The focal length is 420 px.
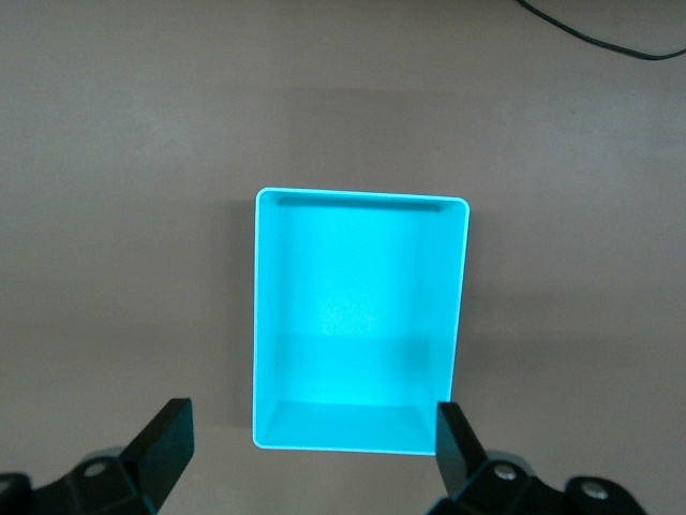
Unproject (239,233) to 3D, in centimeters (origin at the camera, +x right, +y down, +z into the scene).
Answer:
(-13.6, -3.3, 53.1)

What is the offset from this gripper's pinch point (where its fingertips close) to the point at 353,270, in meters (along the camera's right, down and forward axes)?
(0.020, -0.045, 0.375)

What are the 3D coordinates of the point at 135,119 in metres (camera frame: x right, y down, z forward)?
(-0.259, -0.172, 0.507)

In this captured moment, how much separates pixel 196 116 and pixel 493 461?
0.508 metres

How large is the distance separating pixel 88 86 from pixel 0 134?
0.419 feet

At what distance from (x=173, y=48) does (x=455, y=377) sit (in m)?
0.550

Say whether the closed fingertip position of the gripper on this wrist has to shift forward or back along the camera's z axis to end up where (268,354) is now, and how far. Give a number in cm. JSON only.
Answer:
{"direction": "forward", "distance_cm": 34.4}

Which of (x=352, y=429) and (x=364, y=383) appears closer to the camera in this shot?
(x=352, y=429)

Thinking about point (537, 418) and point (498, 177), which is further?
point (537, 418)

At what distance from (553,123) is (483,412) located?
15.33 inches

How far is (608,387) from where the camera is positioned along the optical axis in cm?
56.4

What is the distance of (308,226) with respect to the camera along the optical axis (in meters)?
0.526

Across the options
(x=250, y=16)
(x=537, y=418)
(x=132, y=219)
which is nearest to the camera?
(x=250, y=16)

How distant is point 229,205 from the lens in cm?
52.4

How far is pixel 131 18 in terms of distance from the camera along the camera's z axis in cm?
48.8

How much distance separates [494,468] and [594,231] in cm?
51.5

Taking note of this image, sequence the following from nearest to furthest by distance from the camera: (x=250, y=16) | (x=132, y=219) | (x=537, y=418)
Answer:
(x=250, y=16), (x=132, y=219), (x=537, y=418)

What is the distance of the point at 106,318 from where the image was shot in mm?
548

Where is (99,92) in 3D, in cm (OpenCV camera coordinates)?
(-30.1, -20.3, 50.2)

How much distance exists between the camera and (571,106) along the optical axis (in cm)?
50.4

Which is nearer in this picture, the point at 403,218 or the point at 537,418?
the point at 403,218

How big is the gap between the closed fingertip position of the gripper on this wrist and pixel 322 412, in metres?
0.408

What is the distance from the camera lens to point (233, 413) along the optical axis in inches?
22.54

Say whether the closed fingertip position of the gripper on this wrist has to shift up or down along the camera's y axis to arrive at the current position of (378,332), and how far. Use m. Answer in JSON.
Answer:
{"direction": "down", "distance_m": 0.037}

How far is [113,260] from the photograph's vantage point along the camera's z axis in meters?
0.535

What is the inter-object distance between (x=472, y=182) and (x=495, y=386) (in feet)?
0.911

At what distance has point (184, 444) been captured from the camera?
0.473 feet
